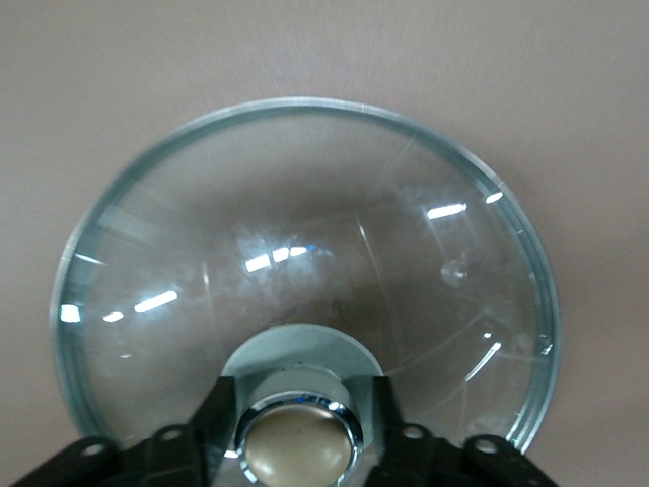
Question: Estimate the distance that separates point [500, 119] and point [301, 447]. (Unit: metres) No need to be exact. Just the number.
Answer: 0.16

Question: Give me the range from the camera to point [154, 459]. (Unit: metres) No need to be exact. Just the number.
Answer: 0.10

Question: What's the depth of point [492, 166] in this frame (metres)? No need to be exact. Just the number.
Answer: 0.18

Question: For this image, determine the depth of point [53, 236]. (Unit: metres) No need to be exact. Just the number.
Answer: 0.19

Question: How far off is point [492, 166] from point [154, 459] (metres)? No need to be exact. Just the number.
Answer: 0.17

Question: What is the distance between the camera and point [301, 447] (metres)? No need to be exact. Just the number.
Answer: 0.14

Question: Range to point [476, 239] (metres)? No need to be exact. Just the number.
Answer: 0.19

